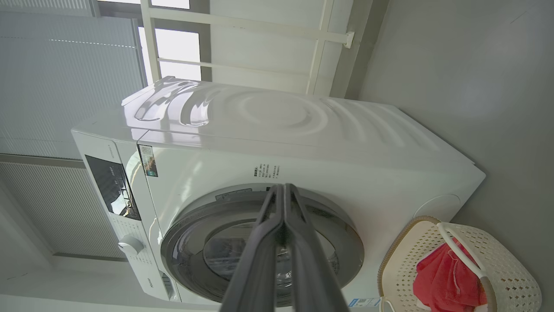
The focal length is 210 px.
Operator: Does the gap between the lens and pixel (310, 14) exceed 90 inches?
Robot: Nope.
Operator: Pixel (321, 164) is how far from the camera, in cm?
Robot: About 39.1 centimeters.
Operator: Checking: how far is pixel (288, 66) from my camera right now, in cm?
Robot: About 131.1 centimeters.
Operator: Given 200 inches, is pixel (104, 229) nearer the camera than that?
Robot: Yep.
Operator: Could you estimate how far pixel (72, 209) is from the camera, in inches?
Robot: About 76.0 inches.
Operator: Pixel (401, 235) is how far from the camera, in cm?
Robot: About 50.0 centimeters.
